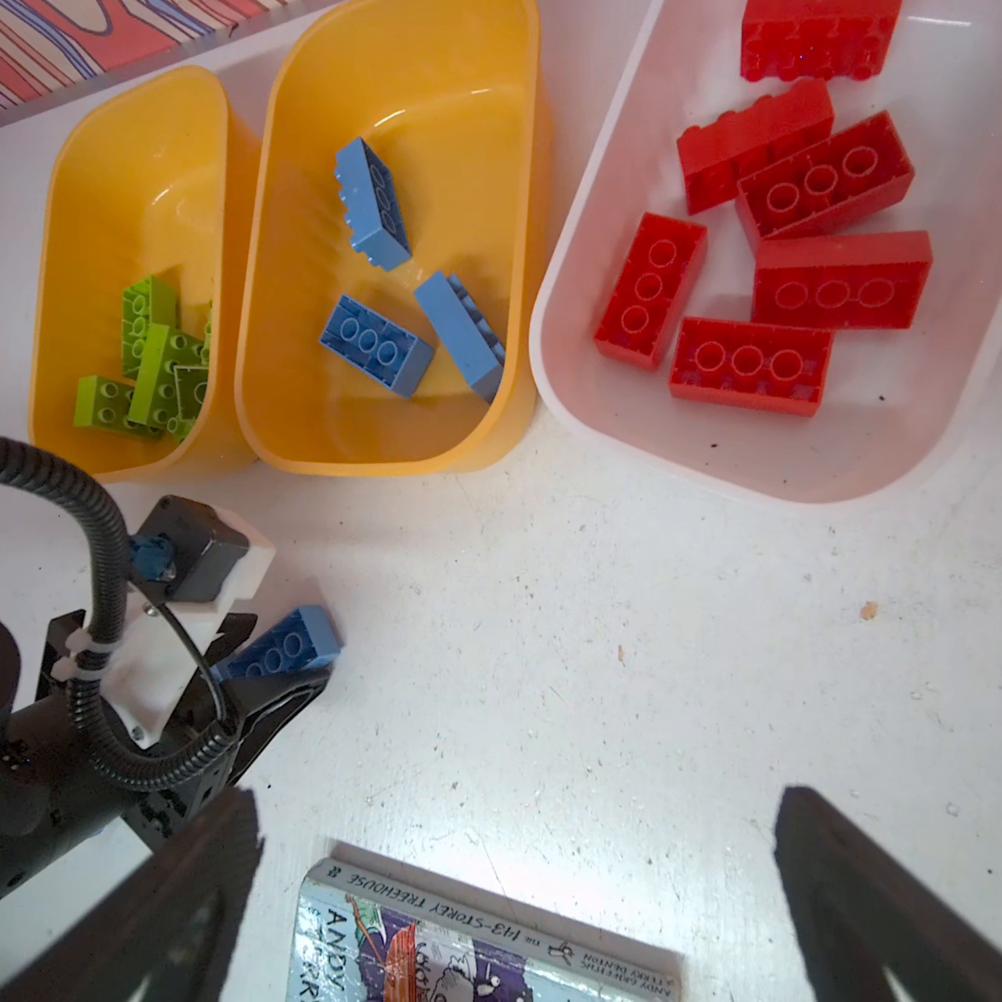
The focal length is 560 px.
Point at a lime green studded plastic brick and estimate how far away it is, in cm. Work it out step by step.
Location: (170, 346)
Endpoints: (153, 426), (177, 330)
Apparent size = √((177 - 153)² + (426 - 330)²) = 99 px
Real size ≈ 6.2 cm
Depth = focal length · real size / apparent size = 560 · 6.2 / 99 = 35.1 cm
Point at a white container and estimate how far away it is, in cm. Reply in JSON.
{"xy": [989, 88], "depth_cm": 24.5}
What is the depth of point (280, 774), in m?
0.342
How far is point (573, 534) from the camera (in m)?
0.294
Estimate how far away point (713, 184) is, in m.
0.271
